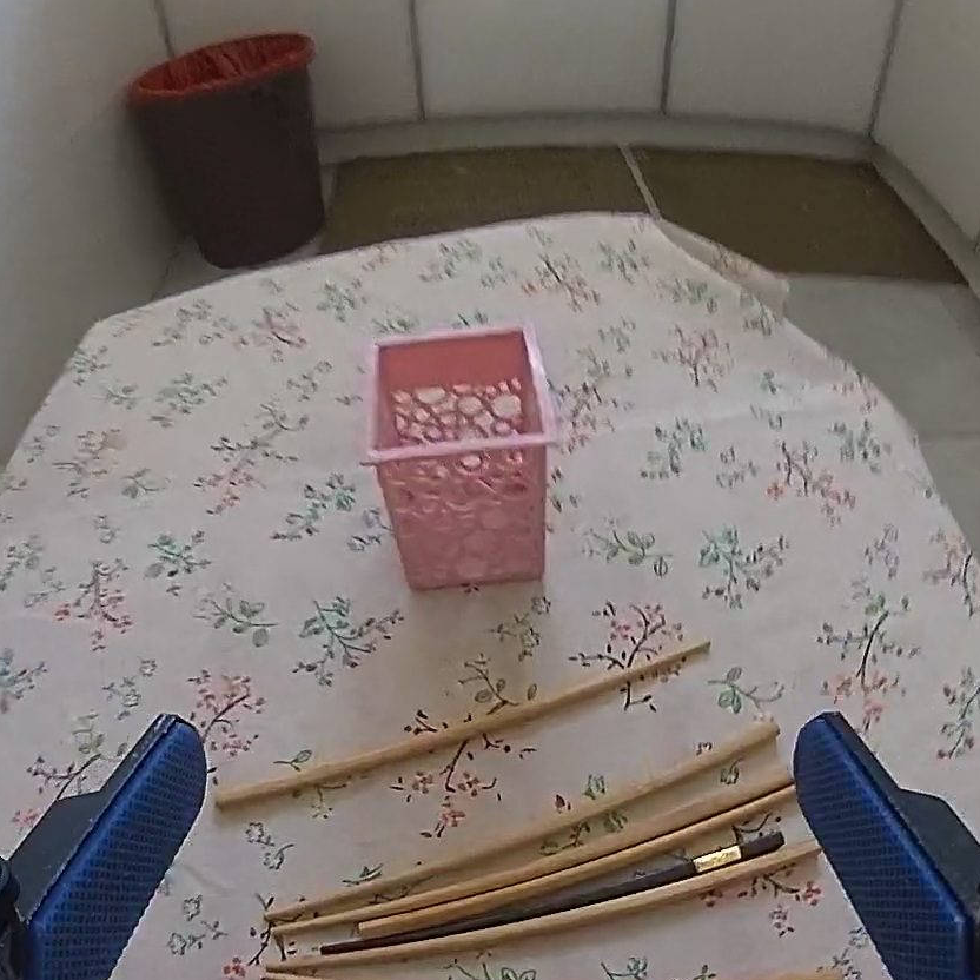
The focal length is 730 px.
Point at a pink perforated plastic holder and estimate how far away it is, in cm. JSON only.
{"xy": [481, 494], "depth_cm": 29.9}
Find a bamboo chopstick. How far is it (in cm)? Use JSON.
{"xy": [507, 717], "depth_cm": 31.5}
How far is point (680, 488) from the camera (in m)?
0.398
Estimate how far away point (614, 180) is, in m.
1.130
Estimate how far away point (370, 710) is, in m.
0.319
